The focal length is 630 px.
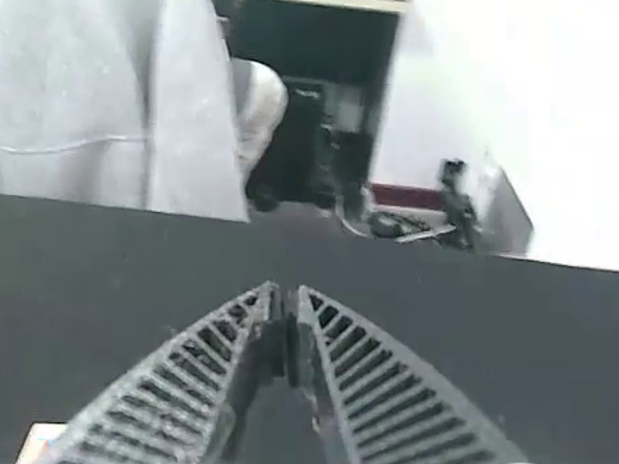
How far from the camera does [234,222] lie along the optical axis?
0.546m

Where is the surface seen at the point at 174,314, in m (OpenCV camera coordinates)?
(-0.097, 0.059, 0.464)

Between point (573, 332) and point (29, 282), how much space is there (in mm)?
411

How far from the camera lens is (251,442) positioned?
1.285ft

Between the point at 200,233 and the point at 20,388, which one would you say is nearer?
the point at 20,388

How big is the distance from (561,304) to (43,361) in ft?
1.267

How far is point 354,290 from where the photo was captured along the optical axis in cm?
50.0

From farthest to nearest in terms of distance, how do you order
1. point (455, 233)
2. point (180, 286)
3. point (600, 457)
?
point (455, 233) > point (180, 286) > point (600, 457)

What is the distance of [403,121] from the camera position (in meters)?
1.784

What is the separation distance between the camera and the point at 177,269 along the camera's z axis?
0.499m

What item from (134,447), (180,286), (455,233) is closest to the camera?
(134,447)

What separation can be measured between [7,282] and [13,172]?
0.690ft

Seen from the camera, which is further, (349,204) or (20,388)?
(349,204)

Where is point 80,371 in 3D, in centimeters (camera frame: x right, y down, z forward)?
(-14.7, 8.9, 42.1)

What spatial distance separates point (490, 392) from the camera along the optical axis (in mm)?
435

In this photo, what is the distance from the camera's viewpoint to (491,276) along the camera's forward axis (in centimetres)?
52.9

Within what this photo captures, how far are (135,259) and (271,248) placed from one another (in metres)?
0.107

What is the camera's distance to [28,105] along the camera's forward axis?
0.603 m

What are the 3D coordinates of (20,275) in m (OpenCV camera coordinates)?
(-0.212, 0.031, 0.478)

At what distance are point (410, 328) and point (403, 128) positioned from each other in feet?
4.539

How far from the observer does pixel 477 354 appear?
46.0 cm

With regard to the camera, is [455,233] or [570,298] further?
[455,233]

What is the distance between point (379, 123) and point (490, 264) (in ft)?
4.450
